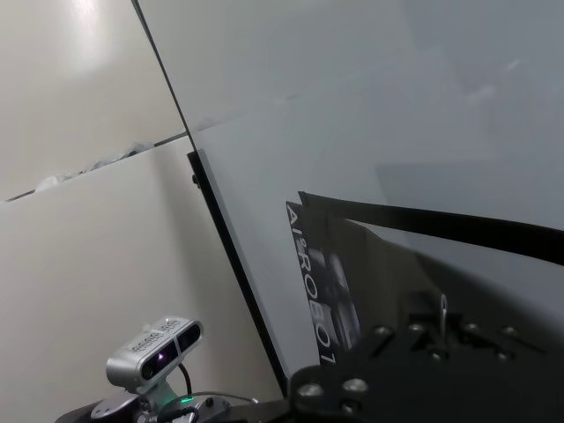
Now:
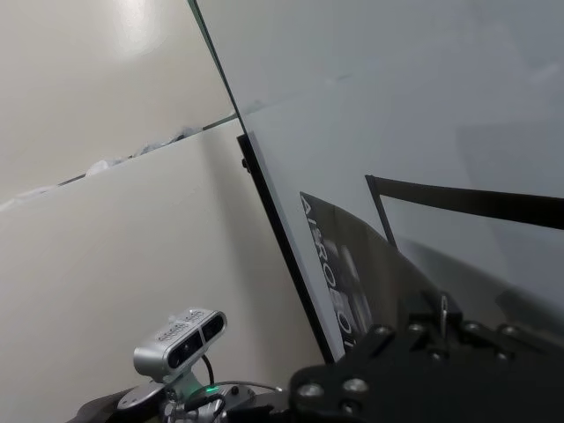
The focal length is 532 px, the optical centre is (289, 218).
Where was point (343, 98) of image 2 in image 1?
[281, 121]
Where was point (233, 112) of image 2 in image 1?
[183, 129]
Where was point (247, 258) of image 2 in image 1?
[197, 273]
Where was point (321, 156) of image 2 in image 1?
[264, 173]
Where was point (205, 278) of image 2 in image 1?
[156, 293]
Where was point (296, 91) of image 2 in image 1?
[241, 112]
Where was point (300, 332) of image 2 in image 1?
[250, 345]
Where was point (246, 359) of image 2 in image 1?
[196, 374]
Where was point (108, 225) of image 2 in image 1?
[56, 240]
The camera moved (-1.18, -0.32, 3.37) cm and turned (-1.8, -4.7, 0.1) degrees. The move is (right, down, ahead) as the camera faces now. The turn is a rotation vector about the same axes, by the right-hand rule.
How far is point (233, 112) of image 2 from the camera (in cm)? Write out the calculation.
In image 1: (183, 129)
Lens distortion: small
Corrected for the turn = (183, 129) rotated by (1.8, 4.7, -0.1) degrees = (227, 113)
Disparity in x = 227 - 233 = -6 px, too small to triangulate
Depth: about 124.6 cm
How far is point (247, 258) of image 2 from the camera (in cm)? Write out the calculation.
In image 1: (197, 273)
Lens distortion: small
Corrected for the turn = (197, 273) rotated by (1.8, 4.7, -0.1) degrees = (242, 256)
Disparity in x = 242 - 247 = -5 px, too small to triangulate
Depth: about 113.1 cm
